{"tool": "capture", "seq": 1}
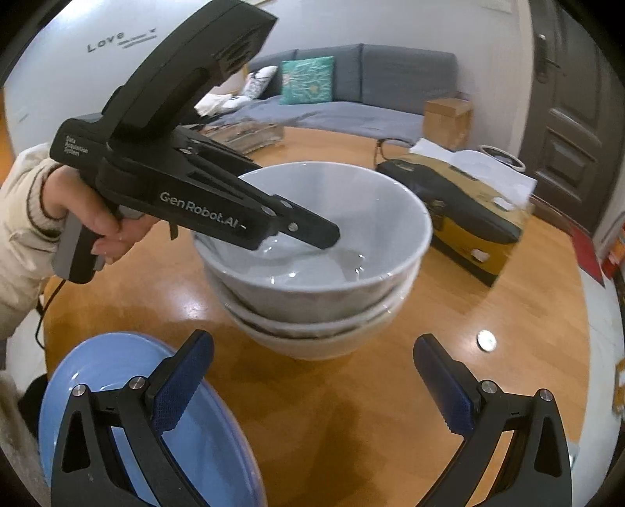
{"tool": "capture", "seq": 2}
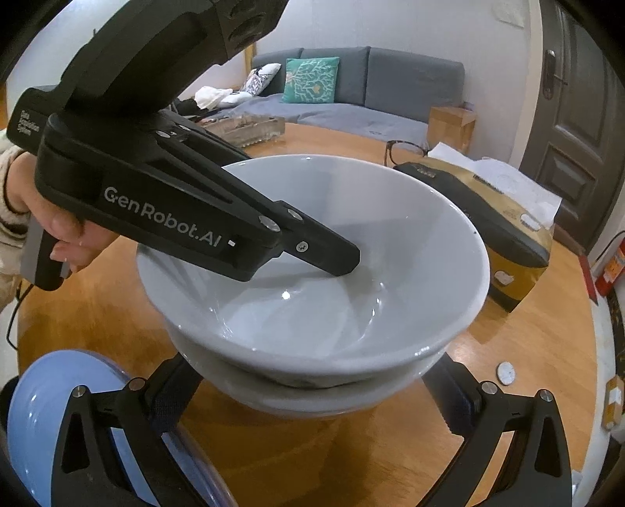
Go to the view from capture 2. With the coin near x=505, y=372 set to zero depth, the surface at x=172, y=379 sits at -5cm.
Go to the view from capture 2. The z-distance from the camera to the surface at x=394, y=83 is 106cm.
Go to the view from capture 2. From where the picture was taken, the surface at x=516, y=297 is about 14cm away.
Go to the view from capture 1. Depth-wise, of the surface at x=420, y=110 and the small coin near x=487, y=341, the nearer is the small coin near x=487, y=341.
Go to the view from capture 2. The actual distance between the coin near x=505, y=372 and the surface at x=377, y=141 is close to 45cm.
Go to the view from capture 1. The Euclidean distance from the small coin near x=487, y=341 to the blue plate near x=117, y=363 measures 29cm.
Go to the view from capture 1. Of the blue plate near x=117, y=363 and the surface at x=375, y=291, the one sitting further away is the blue plate near x=117, y=363.
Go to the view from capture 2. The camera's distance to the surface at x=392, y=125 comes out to 98cm.
